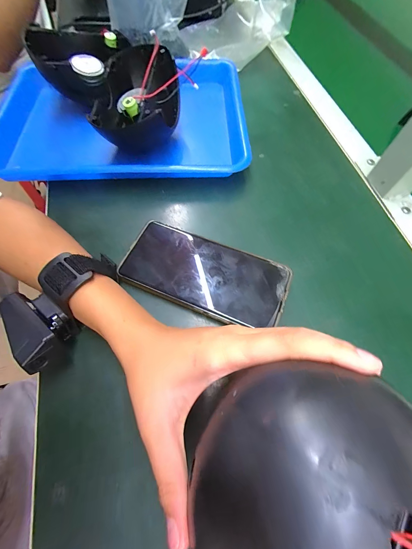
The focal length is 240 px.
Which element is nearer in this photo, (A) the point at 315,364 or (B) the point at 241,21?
(A) the point at 315,364

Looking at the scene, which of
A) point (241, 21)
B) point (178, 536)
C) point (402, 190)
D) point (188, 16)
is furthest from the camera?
point (241, 21)

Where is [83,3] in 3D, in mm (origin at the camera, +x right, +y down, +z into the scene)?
(-302, -668, 597)

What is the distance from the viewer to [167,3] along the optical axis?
365 mm

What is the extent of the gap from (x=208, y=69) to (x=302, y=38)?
623 mm

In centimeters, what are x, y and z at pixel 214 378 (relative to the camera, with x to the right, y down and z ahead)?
(0.5, 6.1, 14.2)

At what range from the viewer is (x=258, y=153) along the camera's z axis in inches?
12.88

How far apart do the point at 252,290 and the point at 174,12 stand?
18.70 inches

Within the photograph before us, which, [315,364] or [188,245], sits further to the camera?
[188,245]

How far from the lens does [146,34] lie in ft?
1.220

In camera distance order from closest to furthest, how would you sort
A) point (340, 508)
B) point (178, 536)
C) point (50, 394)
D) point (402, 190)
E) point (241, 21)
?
point (340, 508) → point (178, 536) → point (50, 394) → point (402, 190) → point (241, 21)

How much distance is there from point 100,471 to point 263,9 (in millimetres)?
689

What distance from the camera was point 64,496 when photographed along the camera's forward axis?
0.179 m

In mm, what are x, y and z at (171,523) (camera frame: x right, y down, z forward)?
(-16, 115, 112)

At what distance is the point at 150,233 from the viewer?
0.864ft

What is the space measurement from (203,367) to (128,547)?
0.142 meters

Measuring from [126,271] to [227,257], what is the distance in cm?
10.4

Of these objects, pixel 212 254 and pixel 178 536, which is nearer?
pixel 178 536

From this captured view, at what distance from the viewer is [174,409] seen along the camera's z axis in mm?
139

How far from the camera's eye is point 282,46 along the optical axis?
43.8 cm

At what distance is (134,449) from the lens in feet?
0.616

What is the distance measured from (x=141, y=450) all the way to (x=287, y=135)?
0.418m

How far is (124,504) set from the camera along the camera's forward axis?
175 millimetres
